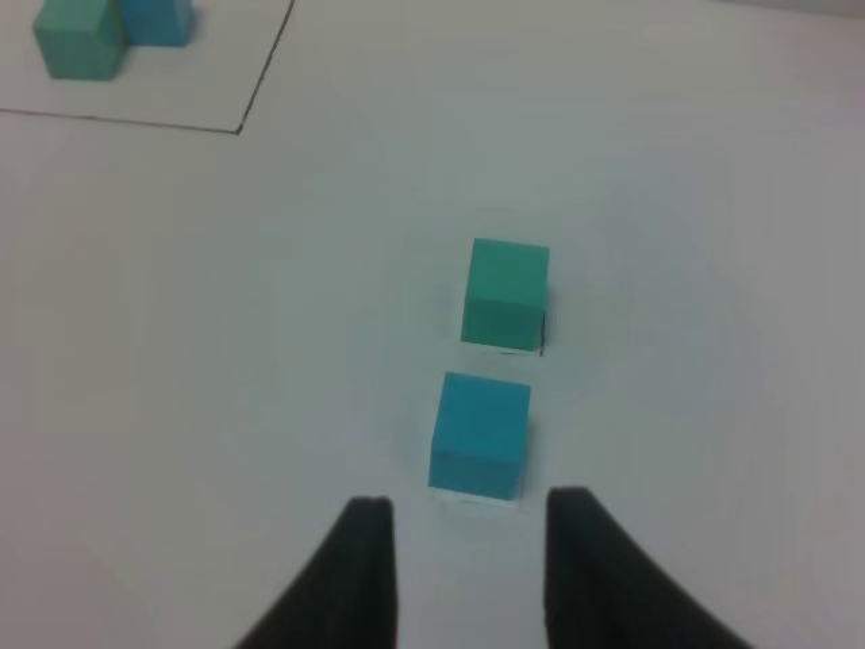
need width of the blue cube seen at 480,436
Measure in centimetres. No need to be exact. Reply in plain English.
The width across the blue cube seen at 480,436 works out to 4 centimetres.
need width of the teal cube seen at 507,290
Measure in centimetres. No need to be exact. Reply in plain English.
The width across the teal cube seen at 507,290 works out to 4 centimetres.
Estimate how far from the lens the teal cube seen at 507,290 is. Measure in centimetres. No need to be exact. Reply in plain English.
In this image, the depth of the teal cube seen at 507,290 is roughly 42 centimetres.
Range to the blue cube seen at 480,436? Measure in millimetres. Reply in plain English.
The blue cube seen at 480,436 has a depth from the camera of 363 millimetres.
